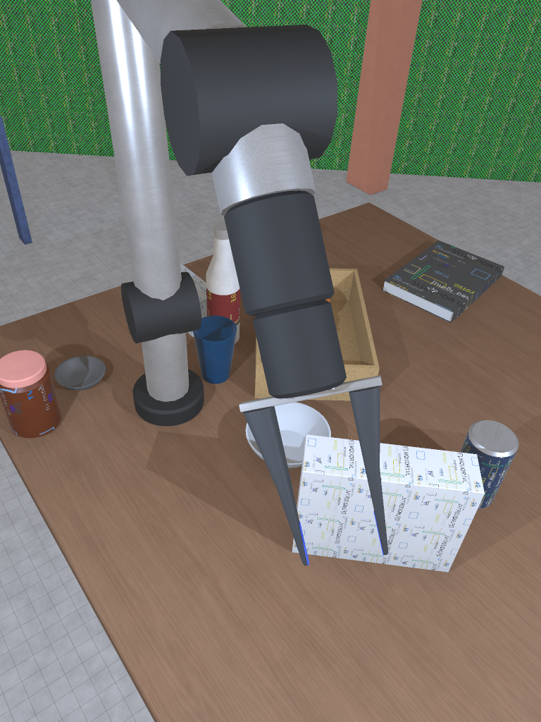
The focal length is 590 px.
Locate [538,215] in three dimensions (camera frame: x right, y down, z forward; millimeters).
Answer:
(1682, -913, 3709)

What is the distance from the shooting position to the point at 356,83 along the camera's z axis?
12.226 feet

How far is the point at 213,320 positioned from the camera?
1004 mm

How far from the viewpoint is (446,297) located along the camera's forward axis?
3.970ft

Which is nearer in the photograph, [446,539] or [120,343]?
[446,539]

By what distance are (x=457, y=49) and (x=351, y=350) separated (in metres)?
3.251

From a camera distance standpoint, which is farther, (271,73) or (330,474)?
(330,474)

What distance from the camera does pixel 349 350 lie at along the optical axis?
1.104 meters

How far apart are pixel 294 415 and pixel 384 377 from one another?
206 mm

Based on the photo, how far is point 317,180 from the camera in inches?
155.39

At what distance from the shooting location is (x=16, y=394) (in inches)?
33.15

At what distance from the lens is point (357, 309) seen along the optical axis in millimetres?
1128

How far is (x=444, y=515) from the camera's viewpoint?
69.5 cm

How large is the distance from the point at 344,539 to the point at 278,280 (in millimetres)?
470

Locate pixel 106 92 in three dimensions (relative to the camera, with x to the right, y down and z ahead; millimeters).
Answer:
(-189, -310, 681)

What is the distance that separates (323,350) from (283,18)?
12.195 ft

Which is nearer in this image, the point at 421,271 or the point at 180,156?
the point at 180,156
